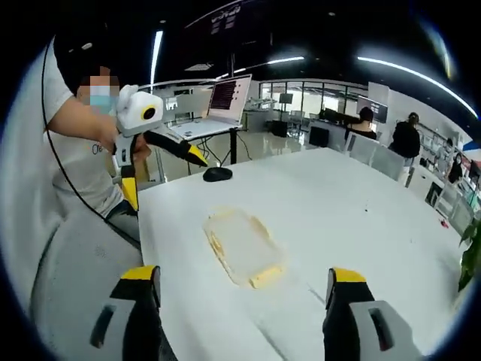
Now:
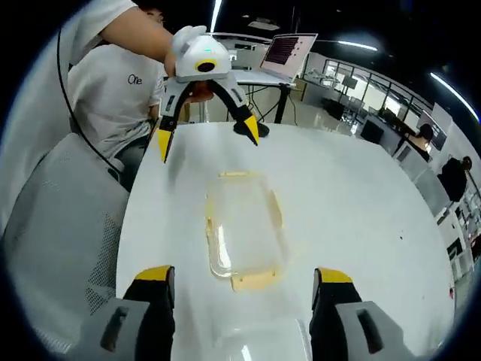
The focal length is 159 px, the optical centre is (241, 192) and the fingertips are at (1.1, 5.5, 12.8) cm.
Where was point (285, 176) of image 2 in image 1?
[257, 203]
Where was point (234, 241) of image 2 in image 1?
[240, 257]
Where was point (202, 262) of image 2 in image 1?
[222, 276]
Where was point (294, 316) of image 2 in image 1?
[305, 289]
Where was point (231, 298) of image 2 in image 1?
[253, 294]
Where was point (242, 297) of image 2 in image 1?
[261, 291]
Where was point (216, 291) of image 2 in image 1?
[239, 292]
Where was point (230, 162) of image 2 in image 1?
[212, 206]
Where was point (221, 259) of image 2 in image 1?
[235, 271]
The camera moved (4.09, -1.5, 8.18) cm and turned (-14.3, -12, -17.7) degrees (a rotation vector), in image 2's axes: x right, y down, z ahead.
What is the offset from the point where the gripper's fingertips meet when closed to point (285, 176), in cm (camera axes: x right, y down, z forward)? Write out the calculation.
Same point in image 1: (257, 203)
Lens distortion: small
Without the rotation = (257, 203) rotated by (14.3, 12, 17.7) degrees = (294, 173)
Parallax in x = 294 - 285 = 9 px, too small to triangulate
Estimated depth ≈ 32.1 cm
Right of the camera ≈ 9.1 cm
Down from the camera ≈ -3.3 cm
From the fingertips = (right, down, depth) - fingertips = (9.1, -3.3, 32.1) - (1.1, 5.5, 12.8) = (8.0, -8.8, 19.3) cm
Between the fingers? no
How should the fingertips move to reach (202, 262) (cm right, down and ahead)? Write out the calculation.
Same point in image 1: (222, 276)
Lens distortion: small
Without the rotation = (222, 276) rotated by (14.3, 12, 17.7) degrees = (239, 226)
Parallax in x = 239 - 202 = 37 px
Pixels from centre = 239 - 241 = -2 px
Depth = (focal length × move right - pixels from centre × move ahead) / parallax = (159 × 4.09 - (-2) × 8.18) / 37 = (650.31 - (-16.36)) / 37 = 666.67 / 37 = 18.0 cm
Right of the camera ≈ -4.9 cm
Down from the camera ≈ 8.7 cm
From the fingertips = (right, down, depth) - fingertips = (-4.9, 8.7, 18.0) - (1.1, 5.5, 12.8) = (-6.0, 3.2, 5.2) cm
Between the fingers? no
